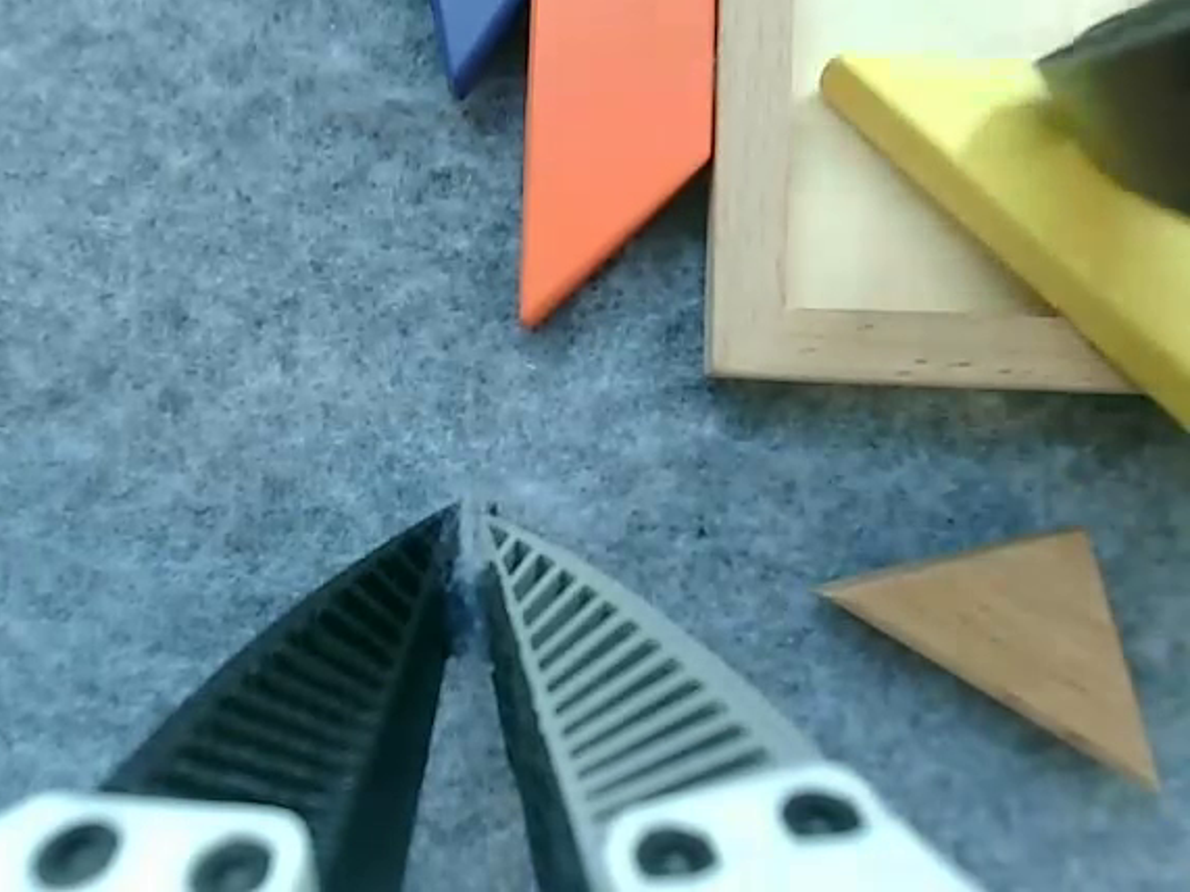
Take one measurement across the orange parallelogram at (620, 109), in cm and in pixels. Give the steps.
True size: about 2.4 cm
Opposite edges: (527, 105), (710, 113)
Size in the image = sqrt((710 - 527)^2 + (113 - 105)^2) = 183 px
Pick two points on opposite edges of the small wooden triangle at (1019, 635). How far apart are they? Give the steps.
True size: about 2.3 cm
Opposite edges: (985, 693), (1082, 532)
Size in the image = sqrt((1082 - 985)^2 + (693 - 532)^2) = 188 px
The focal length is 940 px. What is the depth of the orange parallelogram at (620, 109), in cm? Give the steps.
Depth = focal length * true size / size in the image = 940 * 2.4 / 183 = 12.3 cm
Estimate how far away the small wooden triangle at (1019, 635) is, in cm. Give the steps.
Depth = focal length * true size / size in the image = 940 * 2.3 / 188 = 11.5 cm
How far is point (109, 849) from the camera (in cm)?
6.7
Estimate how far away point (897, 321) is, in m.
0.120
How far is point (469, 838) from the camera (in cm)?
12.6
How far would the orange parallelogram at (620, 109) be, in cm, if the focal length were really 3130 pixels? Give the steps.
Depth = focal length * true size / size in the image = 3130 * 2.4 / 183 = 41.0 cm
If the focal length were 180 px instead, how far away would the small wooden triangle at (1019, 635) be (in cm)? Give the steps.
Depth = focal length * true size / size in the image = 180 * 2.3 / 188 = 2.2 cm
